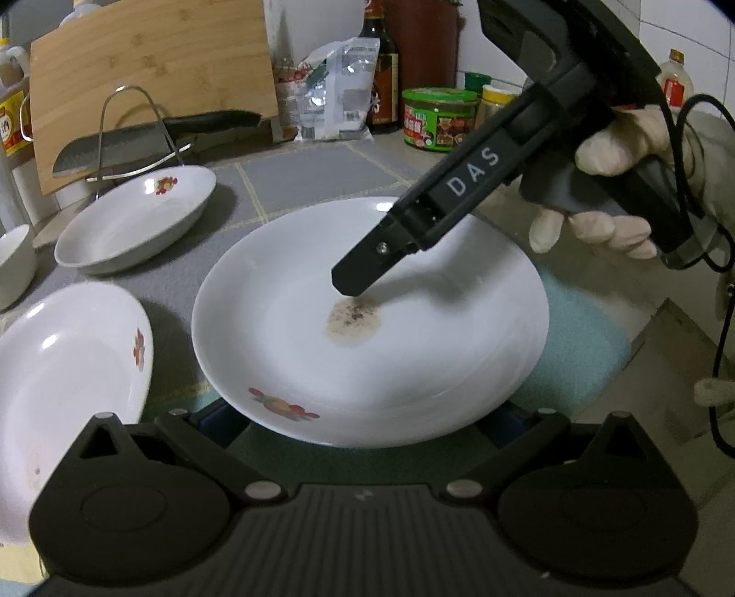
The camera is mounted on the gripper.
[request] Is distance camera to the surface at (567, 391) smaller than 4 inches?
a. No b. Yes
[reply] a
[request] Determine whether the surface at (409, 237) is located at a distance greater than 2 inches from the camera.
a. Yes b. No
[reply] a
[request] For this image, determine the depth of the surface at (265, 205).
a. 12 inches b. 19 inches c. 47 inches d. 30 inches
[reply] a
